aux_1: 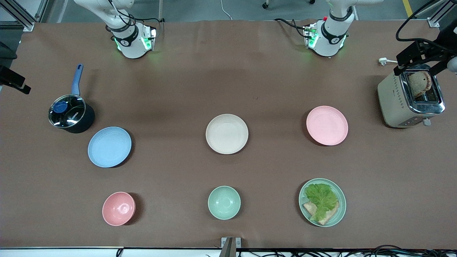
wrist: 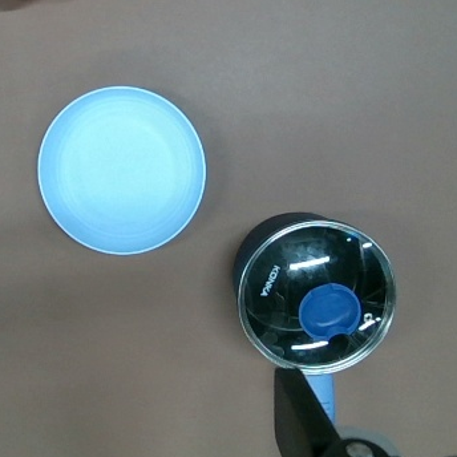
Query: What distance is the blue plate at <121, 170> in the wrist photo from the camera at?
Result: Depth: 628 mm.
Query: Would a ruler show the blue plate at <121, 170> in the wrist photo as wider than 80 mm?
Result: yep
